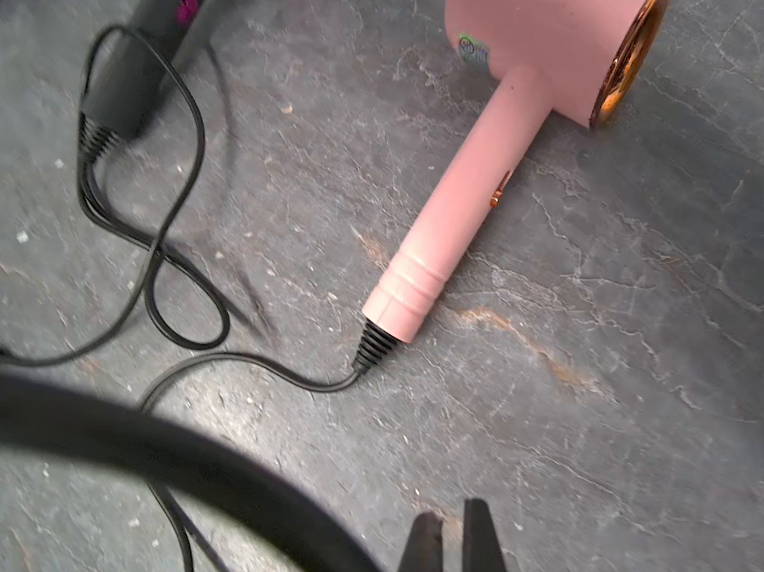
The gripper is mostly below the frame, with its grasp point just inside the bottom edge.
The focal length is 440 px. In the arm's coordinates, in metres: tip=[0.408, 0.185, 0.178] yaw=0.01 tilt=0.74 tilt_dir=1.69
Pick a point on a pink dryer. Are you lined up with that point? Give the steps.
Pink dryer: pixel (544, 34)
Going straight down, the gripper lands at: (469, 477)
Gap right in the image ≈ 0.044 m
Gap up in the image ≈ 0.218 m
Image right, in the arm's axes = (cos(yaw), sin(yaw)) = (cos(0.01), sin(0.01)) = (1.000, 0.010)
Image up, in the arm's axes = (-sin(yaw), cos(yaw)) = (-0.010, 1.000)
Move = gap right · image right + gap up · image up = 0.044 · (1.000, 0.010) + 0.218 · (-0.010, 1.000) = (0.042, 0.218) m
New position = tip + move = (0.408, 0.185) + (0.042, 0.218) = (0.450, 0.403) m
Distance to move = √(0.042² + 0.218²) = 0.222 m
Lined up (within 0.02 m)? 0.222 ≥ 0.02, so no
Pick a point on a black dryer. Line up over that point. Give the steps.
Black dryer: pixel (162, 41)
Going straight down, the gripper lands at: (469, 477)
Gap right in the image ≈ -0.221 m
Gap up in the image ≈ 0.276 m
Image right, in the arm's axes = (cos(yaw), sin(yaw)) = (cos(0.01), sin(0.01)) = (1.000, 0.010)
Image up, in the arm's axes = (-sin(yaw), cos(yaw)) = (-0.010, 1.000)
Move = gap right · image right + gap up · image up = -0.221 · (1.000, 0.010) + 0.276 · (-0.010, 1.000) = (-0.224, 0.274) m
New position = tip + move = (0.408, 0.185) + (-0.224, 0.274) = (0.184, 0.459) m
Distance to move = √((-0.224)² + 0.274²) = 0.354 m
Lined up before the move (within 0.02 m)? 0.354 ≥ 0.02, so no
